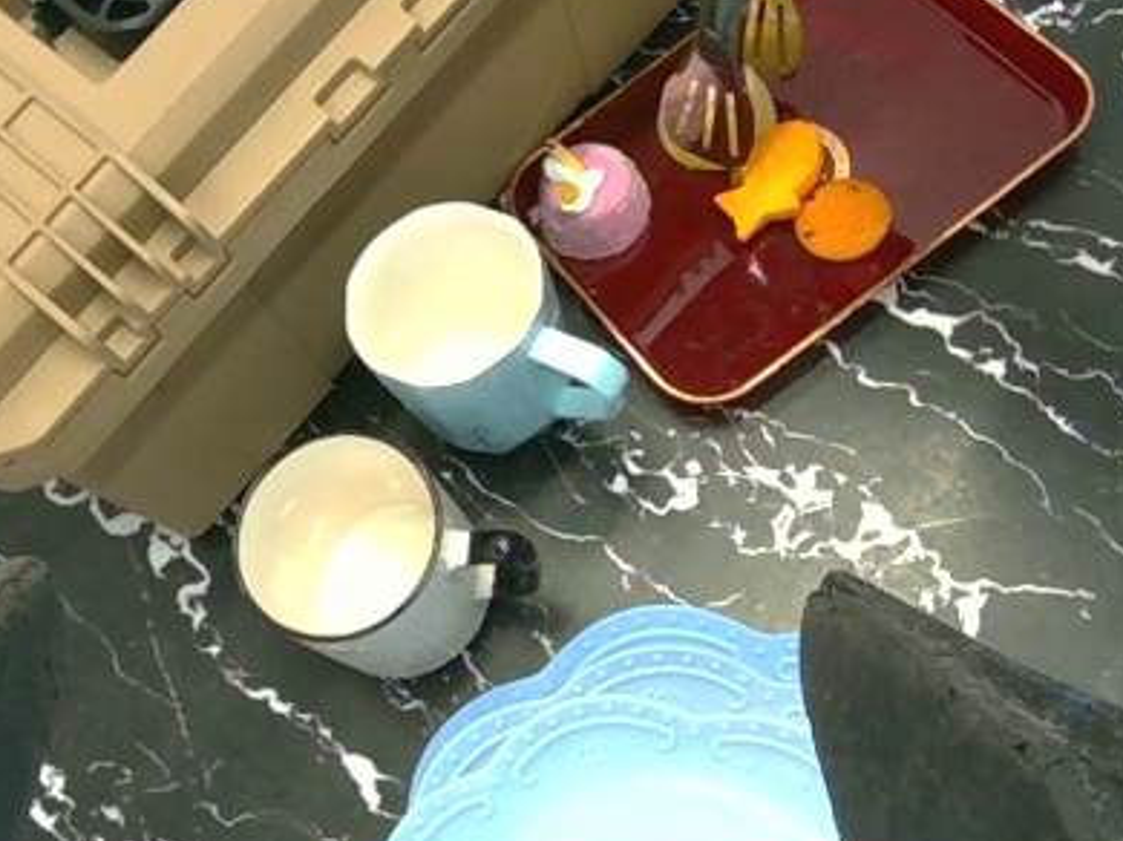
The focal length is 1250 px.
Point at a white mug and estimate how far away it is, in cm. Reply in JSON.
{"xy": [364, 560], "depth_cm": 49.3}
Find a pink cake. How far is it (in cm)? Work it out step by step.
Pixel: (591, 205)
Edges: (593, 145), (593, 257)
Apparent size = 257 − 145 = 112 px
Real size ≈ 5.3 cm
Depth = focal length × real size ÷ apparent size = 1250 × 5.3 ÷ 112 = 59.2 cm
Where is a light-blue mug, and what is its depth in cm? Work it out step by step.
Pixel: (447, 295)
Edges: (394, 226), (540, 429)
Apparent size = √((540 − 394)² + (429 − 226)²) = 250 px
Real size ≈ 10.8 cm
Depth = focal length × real size ÷ apparent size = 1250 × 10.8 ÷ 250 = 54.0 cm
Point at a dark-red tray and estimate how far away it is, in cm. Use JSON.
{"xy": [940, 84], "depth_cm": 59.3}
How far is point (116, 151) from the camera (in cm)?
43.4
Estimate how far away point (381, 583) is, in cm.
48.6
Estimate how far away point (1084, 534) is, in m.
0.509
